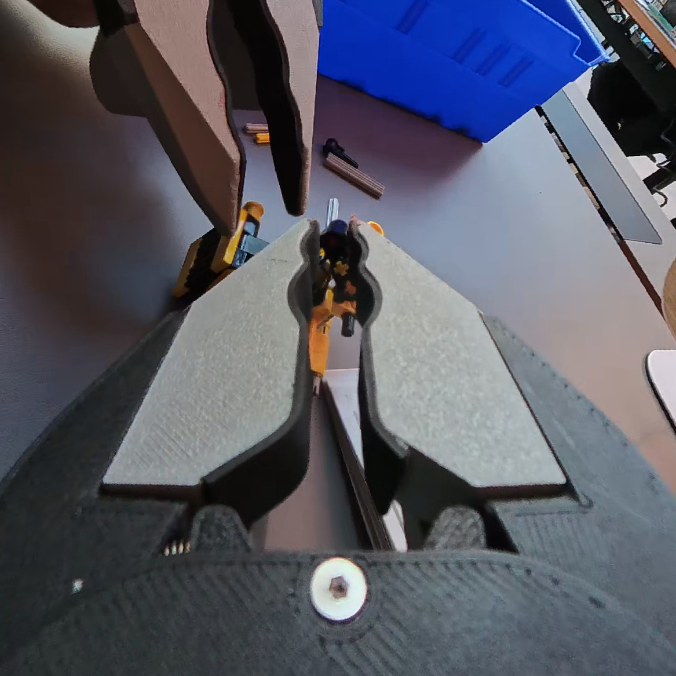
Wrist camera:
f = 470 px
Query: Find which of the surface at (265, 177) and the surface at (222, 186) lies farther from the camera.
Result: The surface at (265, 177)
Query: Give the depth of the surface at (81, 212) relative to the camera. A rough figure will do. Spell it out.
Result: Seventeen centimetres
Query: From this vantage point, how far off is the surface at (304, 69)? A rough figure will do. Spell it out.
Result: Fifteen centimetres
